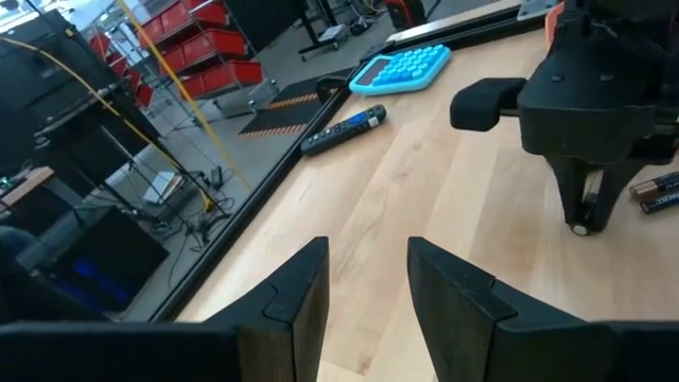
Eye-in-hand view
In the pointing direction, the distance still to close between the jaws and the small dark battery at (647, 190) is 5 inches.
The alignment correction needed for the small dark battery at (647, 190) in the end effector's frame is 8 inches right and 1 inch down.
